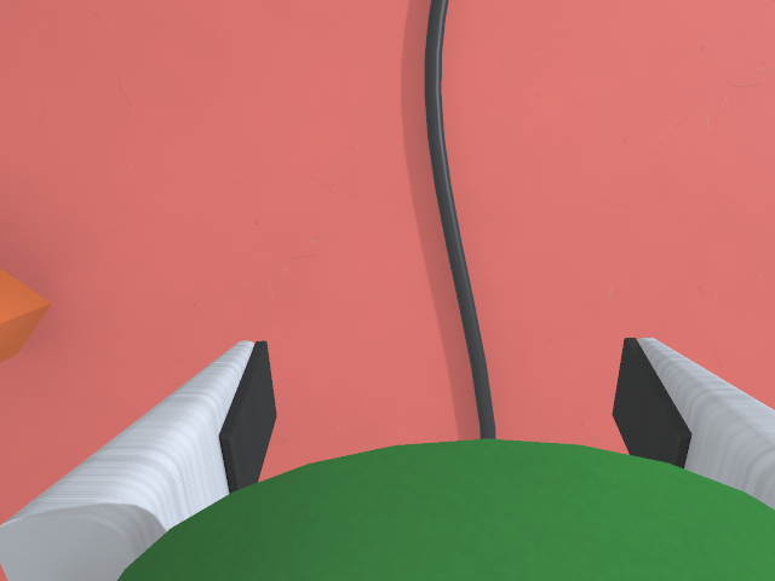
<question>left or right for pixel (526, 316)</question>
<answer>I'd say right.</answer>
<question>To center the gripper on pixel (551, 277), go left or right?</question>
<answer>From what I can see, right.</answer>
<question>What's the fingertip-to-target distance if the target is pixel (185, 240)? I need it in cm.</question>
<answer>I estimate 14.4 centimetres.</answer>
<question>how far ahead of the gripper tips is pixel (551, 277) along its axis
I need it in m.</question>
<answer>0.112 metres from the fingertips.</answer>
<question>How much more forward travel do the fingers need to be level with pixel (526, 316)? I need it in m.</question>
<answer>Roughly 0.107 metres ahead of the tips.</answer>
